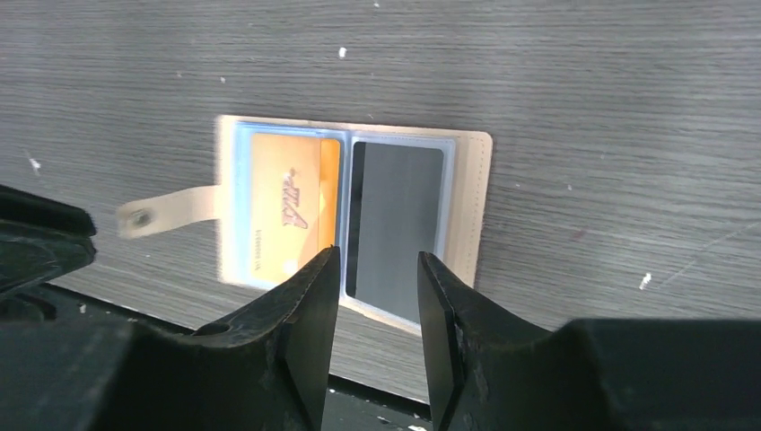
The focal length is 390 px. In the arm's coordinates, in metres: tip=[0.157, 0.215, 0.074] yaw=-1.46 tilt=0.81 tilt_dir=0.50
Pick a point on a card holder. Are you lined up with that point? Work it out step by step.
Card holder: at (371, 189)
Spot straight below the gripper: (421, 232)
Gap right in the image: about -0.028 m
Gap up in the image: about 0.023 m
Image right, in the arm's axes = (cos(yaw), sin(yaw)) = (cos(-1.46), sin(-1.46)) = (0.111, -0.994)
Image up, in the arm's axes = (-sin(yaw), cos(yaw)) = (0.994, 0.111)
Move = gap right * image right + gap up * image up = -0.028 * (0.111, -0.994) + 0.023 * (0.994, 0.111) = (0.020, 0.030) m
Goal = tip + move = (0.157, 0.215) + (0.020, 0.030) = (0.177, 0.245) m
Length of the move = sqrt(0.020^2 + 0.030^2) = 0.036 m
Lined up (within 0.02 m)? 0.036 >= 0.02, so no
